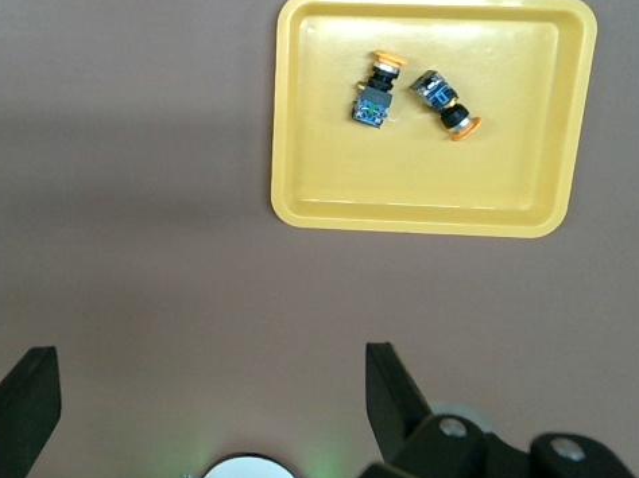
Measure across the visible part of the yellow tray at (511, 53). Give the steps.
Actual size ≈ 33.2 cm
Opposite edges: (276, 106), (582, 118)
Size in pixels = √((582 − 276)² + (118 − 106)²) = 306 px
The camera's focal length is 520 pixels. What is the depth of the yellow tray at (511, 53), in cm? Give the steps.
Distance = focal length × actual size ÷ size in pixels = 520 × 33.2 ÷ 306 = 56.4 cm
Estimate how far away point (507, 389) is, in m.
0.661
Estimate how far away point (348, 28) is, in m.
0.577
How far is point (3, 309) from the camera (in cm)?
69.1
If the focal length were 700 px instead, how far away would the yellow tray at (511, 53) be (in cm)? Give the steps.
Distance = focal length × actual size ÷ size in pixels = 700 × 33.2 ÷ 306 = 75.9 cm
